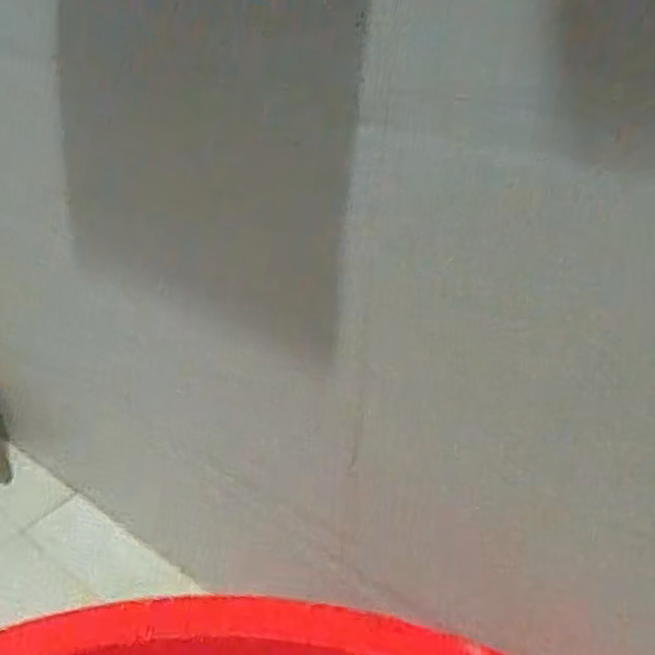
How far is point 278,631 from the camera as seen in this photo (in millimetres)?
423

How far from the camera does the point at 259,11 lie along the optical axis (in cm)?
36.8

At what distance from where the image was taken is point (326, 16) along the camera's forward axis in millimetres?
347

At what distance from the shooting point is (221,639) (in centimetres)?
42.0

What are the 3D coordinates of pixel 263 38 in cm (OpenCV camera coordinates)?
(-3.6, -15.3, 39.1)

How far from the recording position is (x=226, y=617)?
1.395 ft

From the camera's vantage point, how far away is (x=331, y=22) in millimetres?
353

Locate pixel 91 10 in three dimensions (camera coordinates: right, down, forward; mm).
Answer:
(-154, -207, 460)

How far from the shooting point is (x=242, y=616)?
0.43m

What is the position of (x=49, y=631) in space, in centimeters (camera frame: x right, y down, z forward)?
(-15.8, 17.2, 39.5)

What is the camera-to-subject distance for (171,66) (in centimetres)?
47.2

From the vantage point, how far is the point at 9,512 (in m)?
0.69
